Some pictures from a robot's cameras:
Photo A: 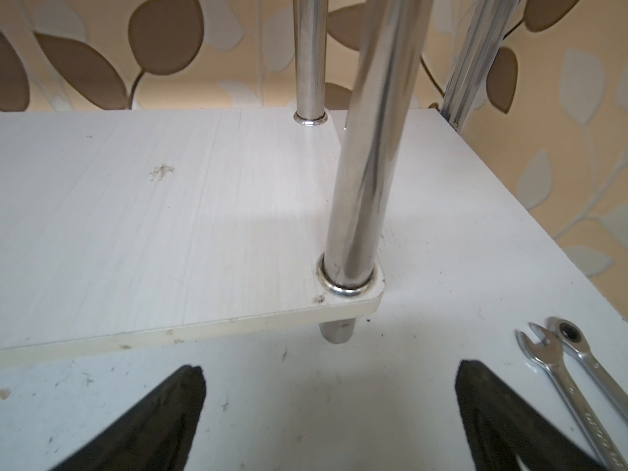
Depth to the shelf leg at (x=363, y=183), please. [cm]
8.7 cm
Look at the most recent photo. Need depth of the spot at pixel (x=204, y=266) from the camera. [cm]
14.1 cm
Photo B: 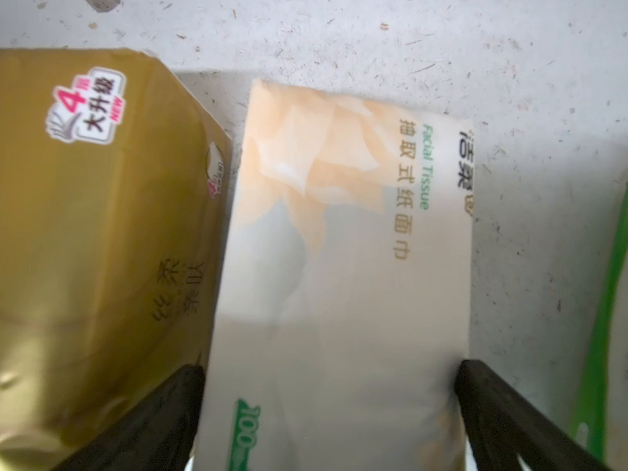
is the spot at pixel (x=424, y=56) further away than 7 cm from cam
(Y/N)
Y
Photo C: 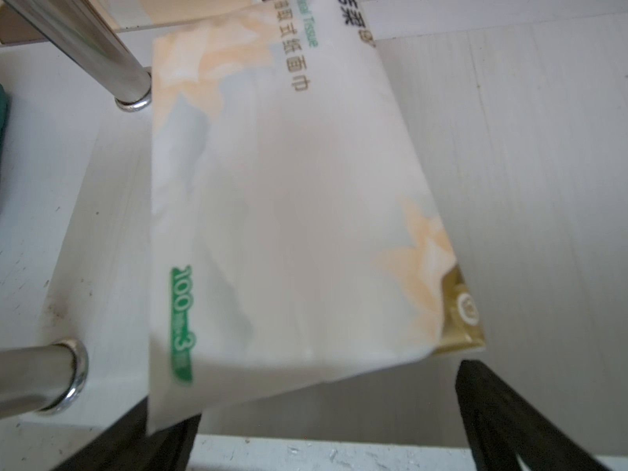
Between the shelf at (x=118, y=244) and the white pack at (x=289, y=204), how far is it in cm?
12.2 cm
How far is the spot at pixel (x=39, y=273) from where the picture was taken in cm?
23.2 cm
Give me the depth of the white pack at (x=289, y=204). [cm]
8.1 cm
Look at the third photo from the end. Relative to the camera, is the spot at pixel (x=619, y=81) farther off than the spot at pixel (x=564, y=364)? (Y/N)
Y
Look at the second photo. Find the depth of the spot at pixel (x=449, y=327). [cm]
9.4 cm
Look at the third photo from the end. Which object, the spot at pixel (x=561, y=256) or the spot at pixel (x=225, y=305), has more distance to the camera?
the spot at pixel (x=561, y=256)
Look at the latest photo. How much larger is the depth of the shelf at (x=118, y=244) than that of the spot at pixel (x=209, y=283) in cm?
7.5 cm
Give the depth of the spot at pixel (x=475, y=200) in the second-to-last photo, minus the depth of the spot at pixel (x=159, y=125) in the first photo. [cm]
-8.2 cm
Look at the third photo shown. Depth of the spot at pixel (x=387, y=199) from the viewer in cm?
7.8 cm
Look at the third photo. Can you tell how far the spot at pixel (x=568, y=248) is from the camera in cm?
11.2 cm
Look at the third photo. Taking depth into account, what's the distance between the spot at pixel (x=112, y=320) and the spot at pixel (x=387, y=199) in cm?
14.4 cm
